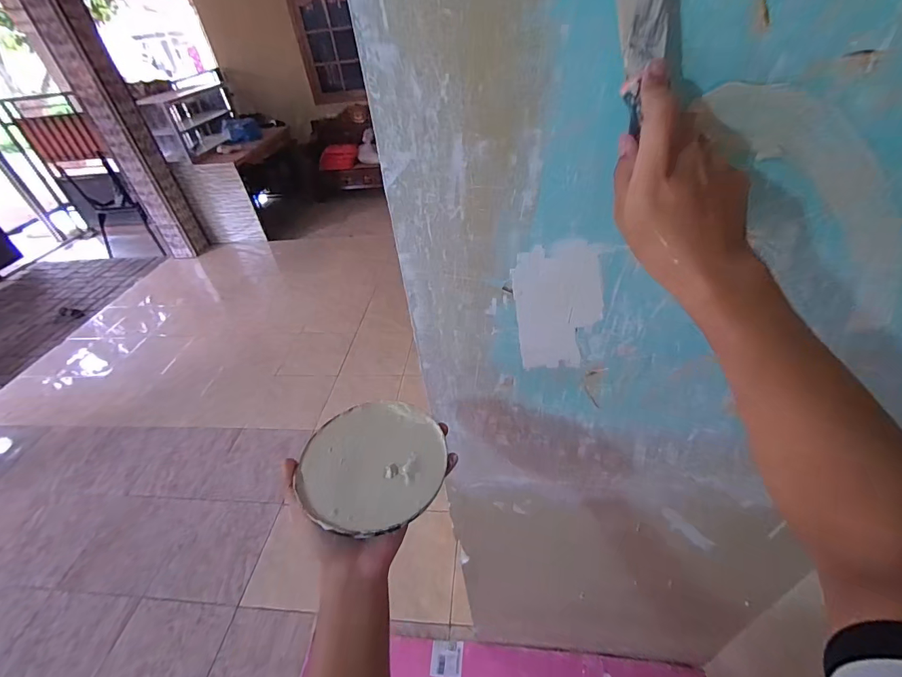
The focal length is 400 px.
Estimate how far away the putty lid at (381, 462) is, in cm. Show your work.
Opposite edges: (294, 471), (449, 471)
Real span ≈ 15.6 cm
Span in pixels = 449 − 294 = 155 px
Distance = focal length × real span ÷ span in pixels = 400 × 15.6 ÷ 155 = 40.3 cm
